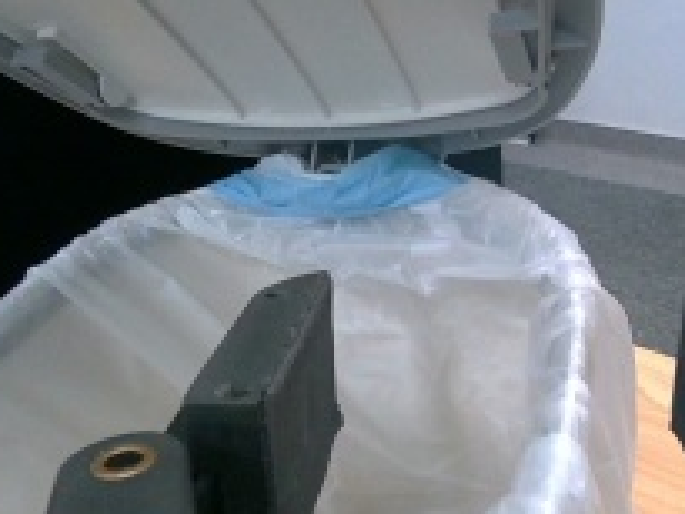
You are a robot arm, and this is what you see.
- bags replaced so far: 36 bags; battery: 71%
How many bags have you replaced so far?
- 36 bags
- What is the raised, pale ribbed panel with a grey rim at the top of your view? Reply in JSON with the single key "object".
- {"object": "bin lid"}
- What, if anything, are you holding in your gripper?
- Nothing that can be seen
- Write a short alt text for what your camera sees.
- A dark gripper finger reaches over an open bin lined with a translucent white bag.
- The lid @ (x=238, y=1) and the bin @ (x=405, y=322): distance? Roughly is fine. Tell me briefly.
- Roughly 11 centimeters in a straight line.
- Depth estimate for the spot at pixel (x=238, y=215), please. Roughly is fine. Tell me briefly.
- Looks like 26 centimeters.
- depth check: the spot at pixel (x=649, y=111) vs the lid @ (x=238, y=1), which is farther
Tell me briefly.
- The spot at pixel (x=649, y=111), I'd say.
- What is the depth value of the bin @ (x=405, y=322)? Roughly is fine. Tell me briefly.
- The depth is 25 centimeters.
